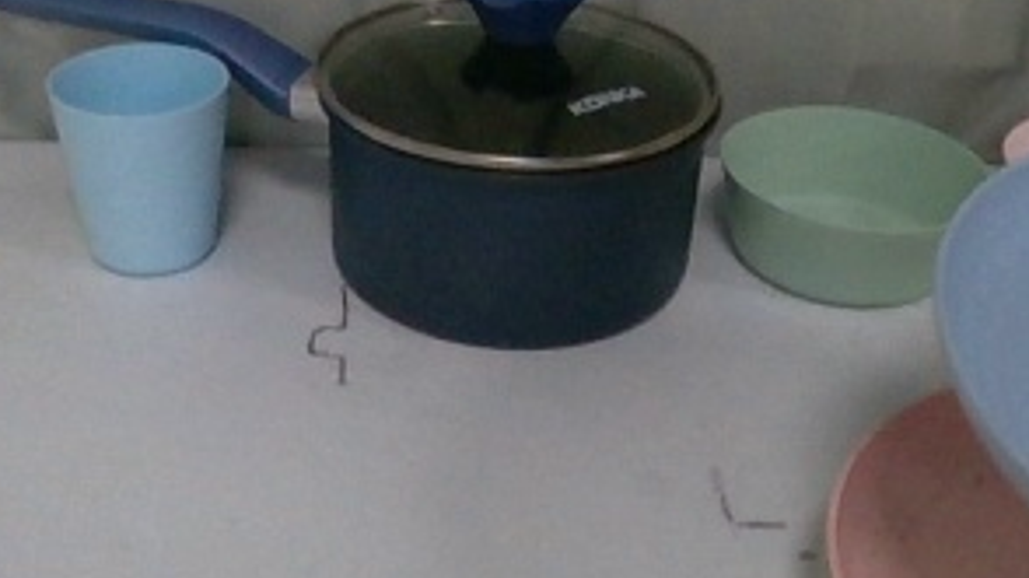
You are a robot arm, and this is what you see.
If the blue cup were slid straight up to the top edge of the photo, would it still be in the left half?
Yes
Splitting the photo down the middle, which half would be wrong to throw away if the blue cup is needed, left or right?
Left
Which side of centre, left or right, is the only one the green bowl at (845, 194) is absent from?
Left
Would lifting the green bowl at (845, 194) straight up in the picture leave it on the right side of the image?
Yes
